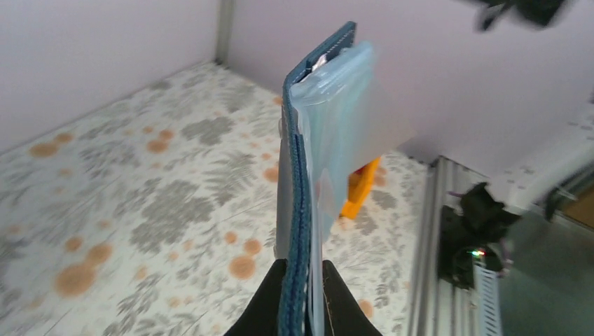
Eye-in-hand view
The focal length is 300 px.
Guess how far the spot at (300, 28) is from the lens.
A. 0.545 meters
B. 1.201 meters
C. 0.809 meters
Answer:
C
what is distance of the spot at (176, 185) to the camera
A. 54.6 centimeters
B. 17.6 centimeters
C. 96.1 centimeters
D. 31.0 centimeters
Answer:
A
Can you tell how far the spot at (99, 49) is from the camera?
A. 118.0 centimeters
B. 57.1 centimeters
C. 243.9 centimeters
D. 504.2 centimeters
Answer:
B
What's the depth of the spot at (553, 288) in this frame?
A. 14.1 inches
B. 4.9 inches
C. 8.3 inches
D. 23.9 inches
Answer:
D
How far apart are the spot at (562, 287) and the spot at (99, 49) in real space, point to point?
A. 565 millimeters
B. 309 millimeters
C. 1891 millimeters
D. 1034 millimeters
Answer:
D
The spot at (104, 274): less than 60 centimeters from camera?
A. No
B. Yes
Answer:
B
